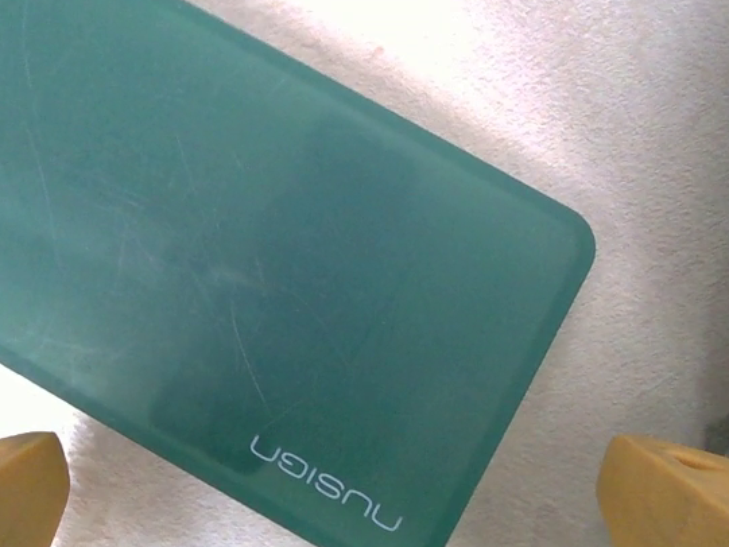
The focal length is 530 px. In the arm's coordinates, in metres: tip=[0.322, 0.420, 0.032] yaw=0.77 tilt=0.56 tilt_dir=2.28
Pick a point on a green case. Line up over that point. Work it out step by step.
Green case: pixel (239, 244)
Where the gripper would land: (332, 458)
Offset right in the picture ~ -0.016 m
Offset up in the picture ~ 0.038 m
Picture right, in the arm's axes = (cos(yaw), sin(yaw)) = (cos(0.77), sin(0.77)) = (0.718, 0.696)
Picture up, in the arm's axes = (-sin(yaw), cos(yaw)) = (-0.696, 0.718)
Move = offset right * picture right + offset up * picture up = -0.016 * (0.718, 0.696) + 0.038 * (-0.696, 0.718) = (-0.038, 0.016) m
Target = tip + move = (0.322, 0.420) + (-0.038, 0.016) = (0.284, 0.436) m
Distance to move = sqrt((-0.038)**2 + 0.016**2) = 0.041 m
Already lined up (within 0.02 m)? 0.041 >= 0.02, so no
